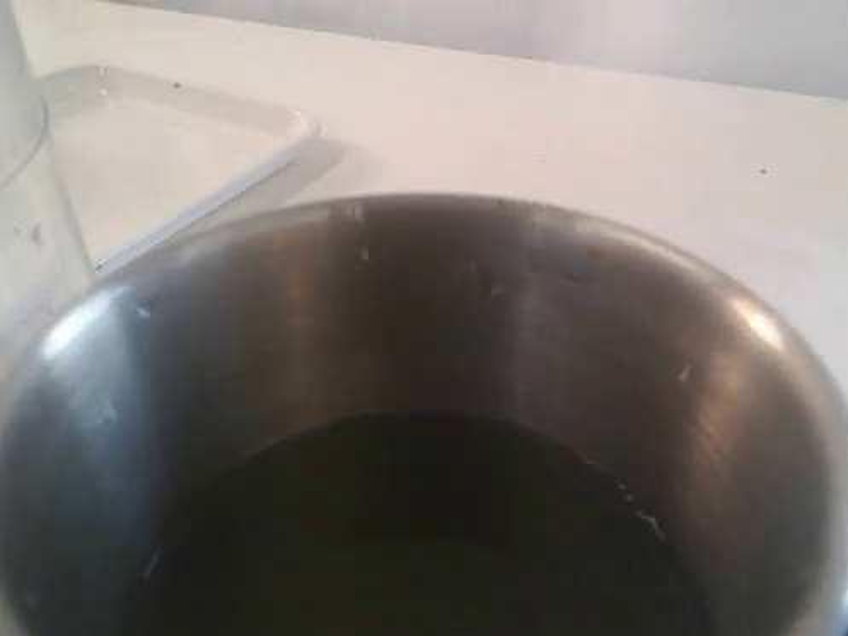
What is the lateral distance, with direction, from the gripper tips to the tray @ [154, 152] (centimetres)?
left 12.9 cm

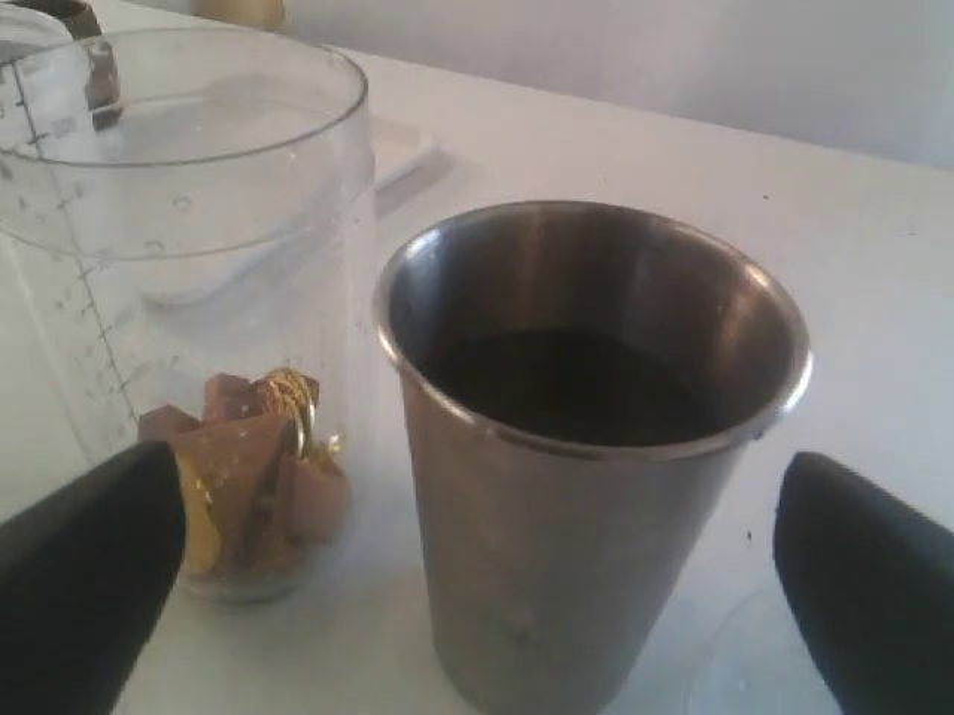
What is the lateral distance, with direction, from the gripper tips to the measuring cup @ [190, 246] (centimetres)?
left 6.2 cm

